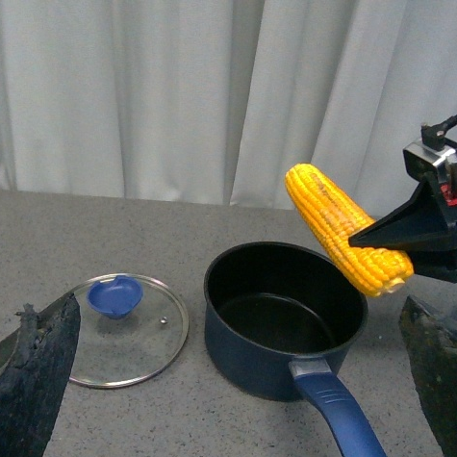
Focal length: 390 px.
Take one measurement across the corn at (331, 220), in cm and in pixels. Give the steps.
True size ≈ 14.4 cm
Opposite edges: (286, 174), (397, 288)
Size in the image = √((397 - 286)² + (288 - 174)²) = 159 px
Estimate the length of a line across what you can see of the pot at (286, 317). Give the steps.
True size ≈ 13.8 cm
Opposite edges: (215, 365), (348, 347)
Size in the image = √((348 - 215)² + (365 - 347)²) = 134 px
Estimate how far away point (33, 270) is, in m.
0.54
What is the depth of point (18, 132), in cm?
65.5
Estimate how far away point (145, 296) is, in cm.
50.3
